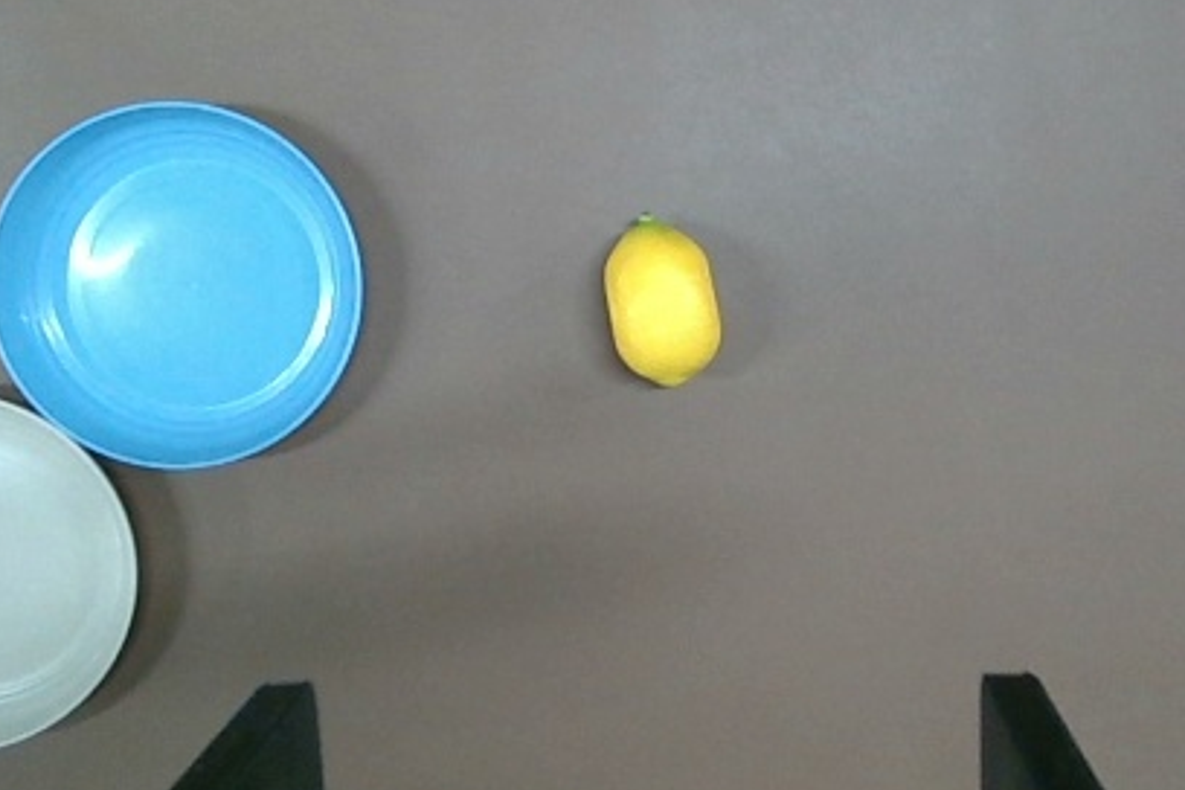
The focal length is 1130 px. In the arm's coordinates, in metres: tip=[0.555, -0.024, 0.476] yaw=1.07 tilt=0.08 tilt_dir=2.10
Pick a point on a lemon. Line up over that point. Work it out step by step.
Lemon: at (660, 306)
Where the gripper would land: (663, 362)
Offset right in the picture: about -0.001 m
Offset up in the picture: about 0.030 m
Picture right, in the arm's axes = (cos(yaw), sin(yaw)) = (cos(1.07), sin(1.07)) = (0.480, 0.877)
Picture up, in the arm's axes = (-sin(yaw), cos(yaw)) = (-0.877, 0.480)
Move = offset right * picture right + offset up * picture up = -0.001 * (0.480, 0.877) + 0.030 * (-0.877, 0.480) = (-0.027, 0.014) m
Target = tip + move = (0.555, -0.024) + (-0.027, 0.014) = (0.528, -0.010) m
Length of the move = sqrt((-0.027)^2 + 0.014^2) = 0.030 m
Lined up already (within 0.02 m)? 0.030 >= 0.02, so no
